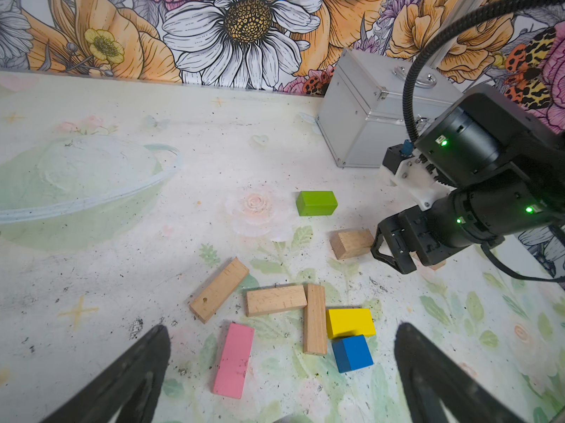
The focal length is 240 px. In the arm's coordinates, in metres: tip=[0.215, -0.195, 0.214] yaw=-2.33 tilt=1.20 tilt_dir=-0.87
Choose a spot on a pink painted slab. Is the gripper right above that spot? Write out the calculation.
Pink painted slab: at (235, 360)
Where the gripper would land: (229, 391)
Offset right in the image: about 0.002 m
Offset up in the image: about 0.024 m
Image right, in the arm's axes = (cos(yaw), sin(yaw)) = (cos(-2.33), sin(-2.33)) = (-0.688, -0.725)
Image up, in the arm's axes = (-sin(yaw), cos(yaw)) = (0.725, -0.688)
Move = offset right * image right + offset up * image up = 0.002 * (-0.688, -0.725) + 0.024 * (0.725, -0.688) = (0.016, -0.018) m
New position = tip + move = (0.215, -0.195) + (0.016, -0.018) = (0.231, -0.213) m
Distance to move = sqrt(0.016^2 + (-0.018)^2) = 0.024 m
Lined up (within 0.02 m)? 0.024 >= 0.02, so no
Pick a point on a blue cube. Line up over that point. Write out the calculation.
Blue cube: at (351, 353)
Where the gripper would land: (229, 391)
Offset right in the image: about 0.128 m
Offset up in the image: about 0.032 m
Image right, in the arm's axes = (cos(yaw), sin(yaw)) = (cos(-2.33), sin(-2.33)) = (-0.688, -0.725)
Image up, in the arm's axes = (-sin(yaw), cos(yaw)) = (0.725, -0.688)
Move = offset right * image right + offset up * image up = 0.128 * (-0.688, -0.725) + 0.032 * (0.725, -0.688) = (-0.065, -0.115) m
New position = tip + move = (0.215, -0.195) + (-0.065, -0.115) = (0.150, -0.310) m
Distance to move = sqrt((-0.065)^2 + (-0.115)^2) = 0.132 m
Already lined up (within 0.02 m)? 0.132 >= 0.02, so no
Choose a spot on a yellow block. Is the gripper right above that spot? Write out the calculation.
Yellow block: at (351, 321)
Where the gripper would land: (229, 391)
Offset right in the image: about 0.143 m
Offset up in the image: about 0.068 m
Image right, in the arm's axes = (cos(yaw), sin(yaw)) = (cos(-2.33), sin(-2.33)) = (-0.688, -0.725)
Image up, in the arm's axes = (-sin(yaw), cos(yaw)) = (0.725, -0.688)
Move = offset right * image right + offset up * image up = 0.143 * (-0.688, -0.725) + 0.068 * (0.725, -0.688) = (-0.049, -0.150) m
New position = tip + move = (0.215, -0.195) + (-0.049, -0.150) = (0.166, -0.345) m
Distance to move = sqrt((-0.049)^2 + (-0.150)^2) = 0.158 m
Lined up (within 0.02 m)? 0.158 >= 0.02, so no
